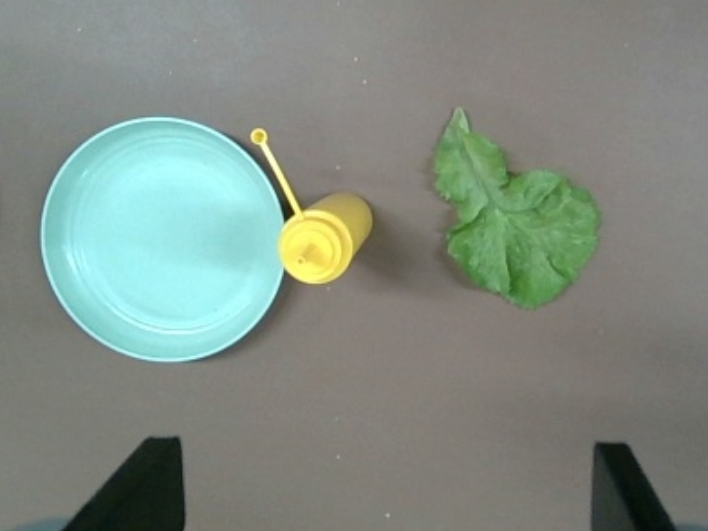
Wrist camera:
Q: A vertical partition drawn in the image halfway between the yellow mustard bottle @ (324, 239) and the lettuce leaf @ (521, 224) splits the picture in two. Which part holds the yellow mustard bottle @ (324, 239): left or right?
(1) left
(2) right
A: (1)
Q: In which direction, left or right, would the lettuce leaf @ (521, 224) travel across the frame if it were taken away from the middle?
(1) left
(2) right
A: (2)
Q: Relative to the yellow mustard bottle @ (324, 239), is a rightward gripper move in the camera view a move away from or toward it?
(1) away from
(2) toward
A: (1)
